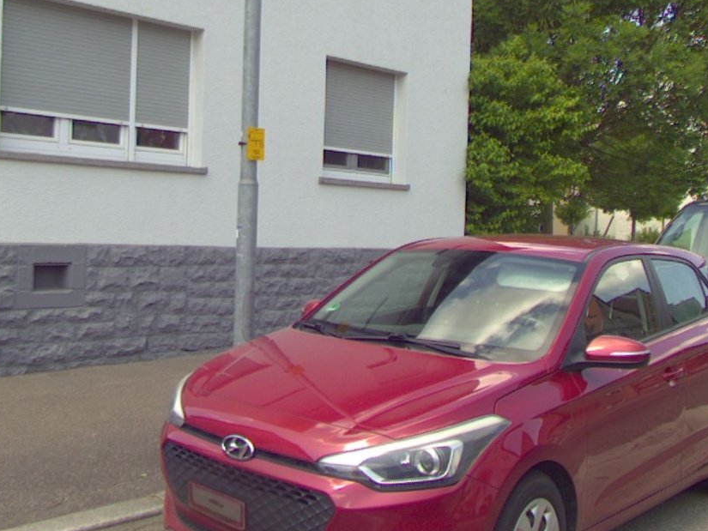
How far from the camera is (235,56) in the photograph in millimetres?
8735

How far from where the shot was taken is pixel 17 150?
6.93 m

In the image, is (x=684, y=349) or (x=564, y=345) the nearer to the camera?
(x=684, y=349)

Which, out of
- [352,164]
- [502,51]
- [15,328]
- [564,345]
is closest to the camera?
[564,345]

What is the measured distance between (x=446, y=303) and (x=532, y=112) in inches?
280

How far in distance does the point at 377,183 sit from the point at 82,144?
392cm

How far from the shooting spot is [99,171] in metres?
7.61

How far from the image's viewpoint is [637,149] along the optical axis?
15.3 meters

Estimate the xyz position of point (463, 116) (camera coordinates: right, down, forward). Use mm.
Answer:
(1429, -1930, 11701)

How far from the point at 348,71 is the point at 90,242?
413 cm

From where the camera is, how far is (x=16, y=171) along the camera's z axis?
22.9ft

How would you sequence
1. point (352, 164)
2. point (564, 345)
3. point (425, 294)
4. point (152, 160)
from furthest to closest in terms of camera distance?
point (352, 164) > point (152, 160) > point (425, 294) > point (564, 345)

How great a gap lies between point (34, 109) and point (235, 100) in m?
2.22

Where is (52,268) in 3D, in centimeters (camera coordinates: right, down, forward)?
(-272, 2, 742)

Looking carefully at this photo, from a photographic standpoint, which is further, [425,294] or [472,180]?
[472,180]

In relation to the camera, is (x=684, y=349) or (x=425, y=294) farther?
(x=425, y=294)

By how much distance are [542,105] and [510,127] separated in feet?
1.68

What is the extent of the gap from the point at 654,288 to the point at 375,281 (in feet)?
4.67

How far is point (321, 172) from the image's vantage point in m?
9.76

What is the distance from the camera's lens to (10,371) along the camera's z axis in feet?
22.9

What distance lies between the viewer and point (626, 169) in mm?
14160

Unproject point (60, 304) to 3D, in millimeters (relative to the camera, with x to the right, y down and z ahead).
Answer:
(-2617, 345, 7329)

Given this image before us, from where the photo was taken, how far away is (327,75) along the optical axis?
32.1ft
